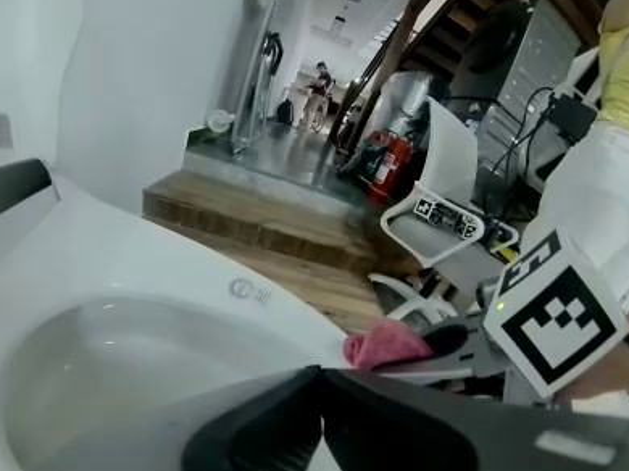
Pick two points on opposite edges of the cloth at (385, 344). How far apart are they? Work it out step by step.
Actual span ~ 3.9 cm
Edge pixels: (380, 320), (390, 363)
Span in pixels = sqrt((390 - 380)**2 + (363 - 320)**2) = 44 px
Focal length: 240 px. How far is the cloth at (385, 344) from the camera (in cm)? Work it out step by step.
Distance = focal length * actual span / span in pixels = 240 * 3.9 / 44 = 21.3 cm
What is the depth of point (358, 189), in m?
1.677
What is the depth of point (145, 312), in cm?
26.0
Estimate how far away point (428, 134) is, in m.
1.777
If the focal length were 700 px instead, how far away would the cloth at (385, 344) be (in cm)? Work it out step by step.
Distance = focal length * actual span / span in pixels = 700 * 3.9 / 44 = 62.0 cm
